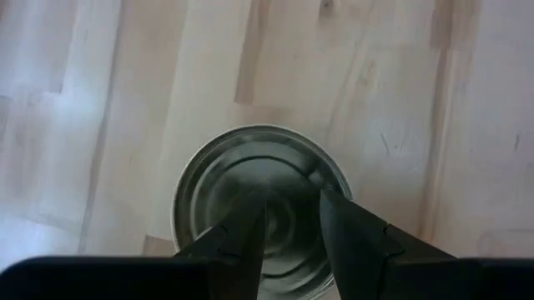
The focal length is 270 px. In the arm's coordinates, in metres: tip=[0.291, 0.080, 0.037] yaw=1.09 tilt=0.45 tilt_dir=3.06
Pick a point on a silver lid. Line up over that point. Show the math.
Silver lid: at (259, 183)
Spot straight below the gripper: (298, 195)
Error right in the image: about -0.018 m
Error up in the image: about 0.006 m
Image right, in the arm's axes = (cos(yaw), sin(yaw)) = (cos(1.09), sin(1.09)) = (0.462, 0.887)
Image up, in the arm's axes = (-sin(yaw), cos(yaw)) = (-0.887, 0.462)
Move = error right * image right + error up * image up = -0.018 * (0.462, 0.887) + 0.006 * (-0.887, 0.462) = (-0.014, -0.013) m
Goal = tip + move = (0.291, 0.080) + (-0.014, -0.013) = (0.277, 0.067) m
Distance to move = sqrt((-0.014)^2 + (-0.013)^2) = 0.019 m
Lined up before moving (within 0.02 m)? 0.019 < 0.02, so yes
